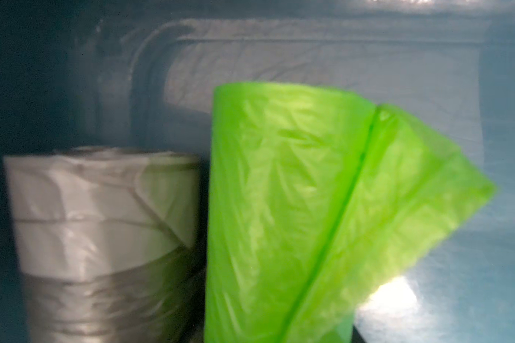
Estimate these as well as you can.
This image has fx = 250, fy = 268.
In the eye-in-hand camera, the up/down gap between the gripper's aim and the bright green roll at pixel (297, 206) is 2.3 inches up.
Along the camera's viewing axis, the bright green roll at pixel (297, 206) is 2.1 inches out.
